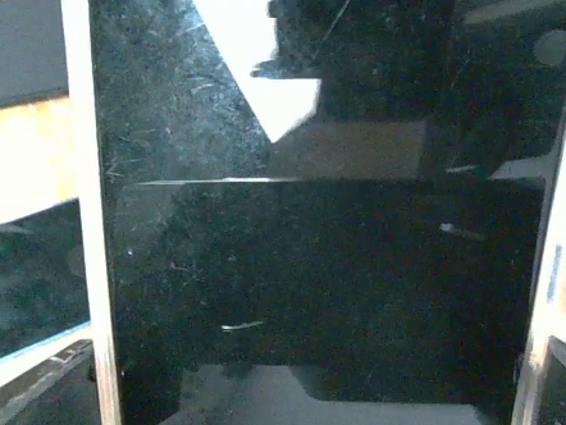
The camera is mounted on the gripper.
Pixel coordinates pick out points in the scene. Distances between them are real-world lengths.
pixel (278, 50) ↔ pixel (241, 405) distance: 6.2 cm.
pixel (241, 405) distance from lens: 9.2 cm.
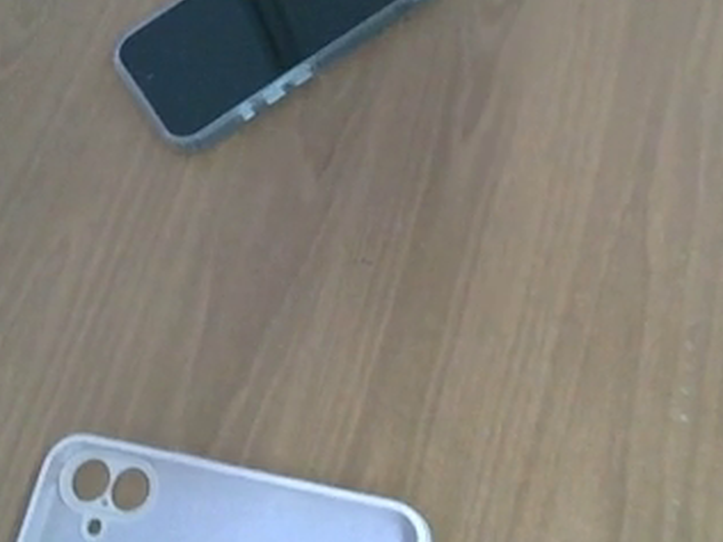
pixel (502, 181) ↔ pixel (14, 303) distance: 21.3 cm.
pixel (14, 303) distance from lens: 38.6 cm.
